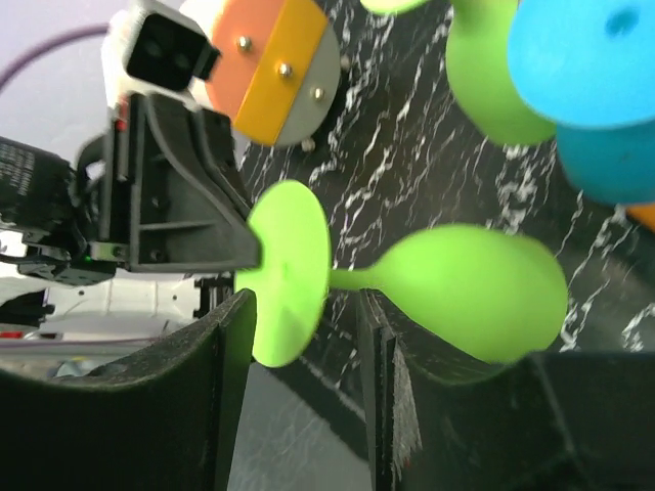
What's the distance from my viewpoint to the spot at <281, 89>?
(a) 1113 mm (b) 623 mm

(b)

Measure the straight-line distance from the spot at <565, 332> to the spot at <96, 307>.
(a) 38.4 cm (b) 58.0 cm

(b)

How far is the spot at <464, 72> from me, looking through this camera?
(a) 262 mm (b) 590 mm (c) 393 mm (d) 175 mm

(a)

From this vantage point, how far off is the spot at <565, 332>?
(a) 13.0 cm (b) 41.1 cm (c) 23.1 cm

(b)

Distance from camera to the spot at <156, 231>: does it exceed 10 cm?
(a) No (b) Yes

(b)

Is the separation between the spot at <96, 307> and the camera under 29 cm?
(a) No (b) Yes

(a)

